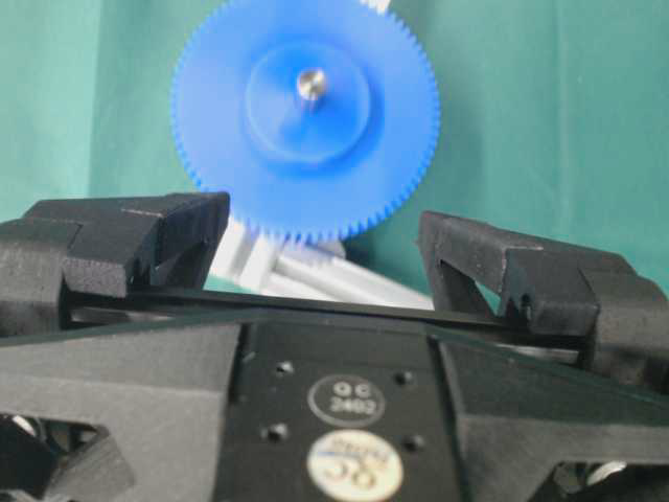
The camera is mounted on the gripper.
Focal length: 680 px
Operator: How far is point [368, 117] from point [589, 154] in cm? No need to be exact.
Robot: 13 cm
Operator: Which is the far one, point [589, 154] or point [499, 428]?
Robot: point [589, 154]
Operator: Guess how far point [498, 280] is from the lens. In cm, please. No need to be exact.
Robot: 14 cm
